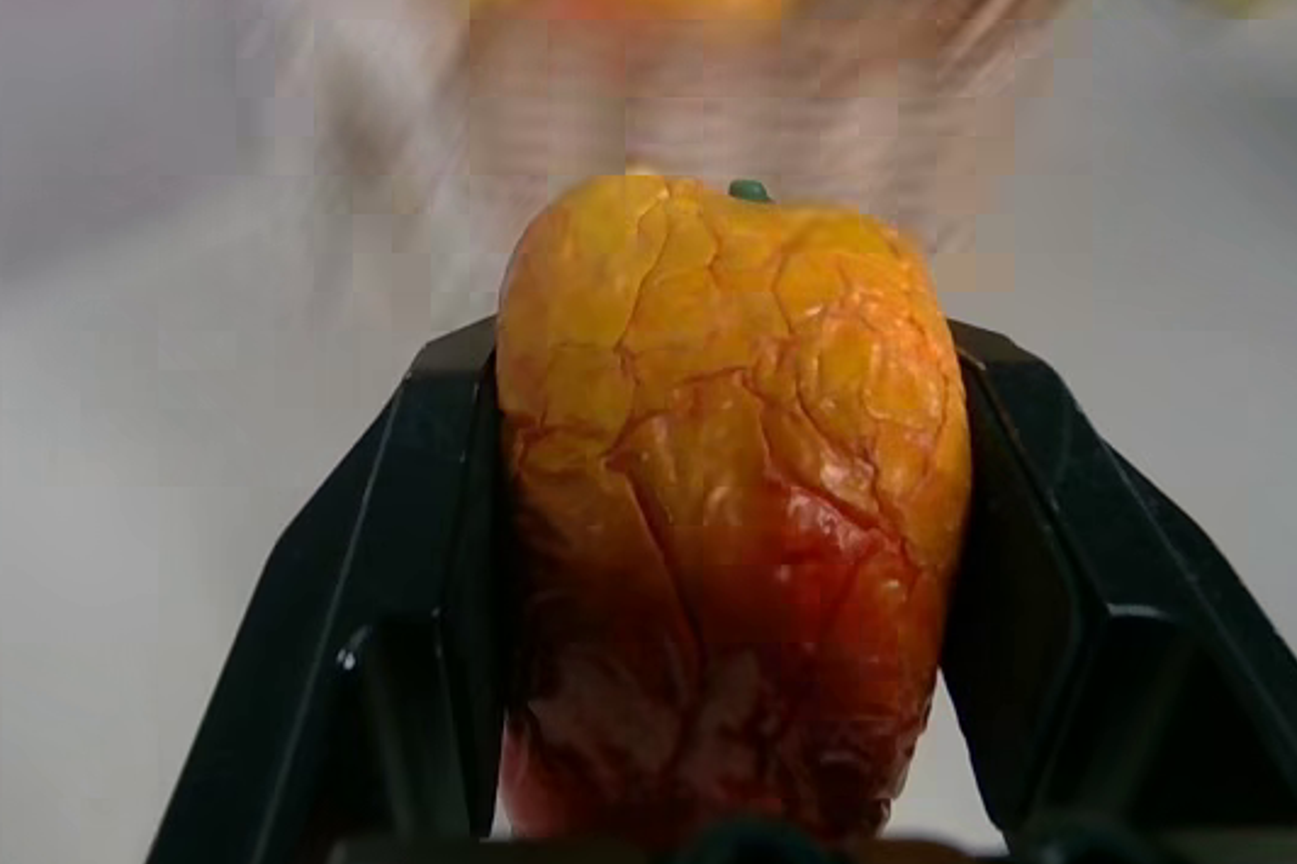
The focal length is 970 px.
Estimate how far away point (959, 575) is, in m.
0.075
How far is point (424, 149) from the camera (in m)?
0.190
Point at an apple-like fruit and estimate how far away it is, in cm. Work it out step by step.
Position in the image: (728, 497)
Edges: (514, 508), (967, 508)
Size in pixels = 967 - 514 = 453 px
Physical size ≈ 3.4 cm
Depth = focal length · physical size / size in pixels = 970 · 3.4 / 453 = 7.3 cm
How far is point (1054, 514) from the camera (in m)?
0.065
